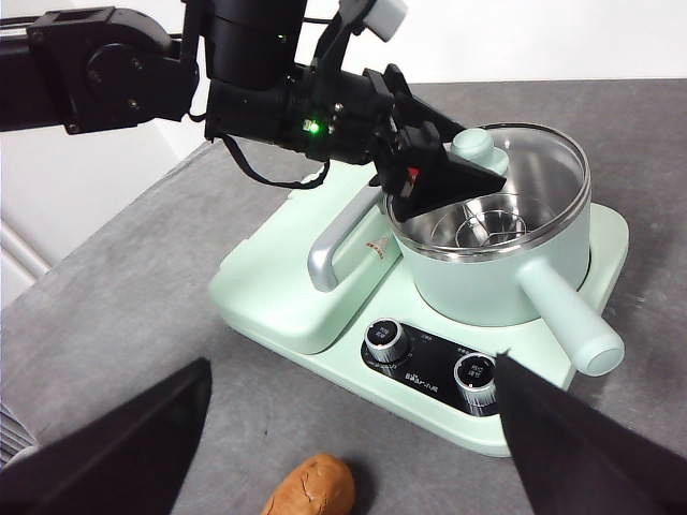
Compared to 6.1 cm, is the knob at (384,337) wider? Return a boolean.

False

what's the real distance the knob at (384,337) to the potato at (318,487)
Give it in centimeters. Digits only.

12.4

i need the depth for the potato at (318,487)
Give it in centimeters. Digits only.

36.3

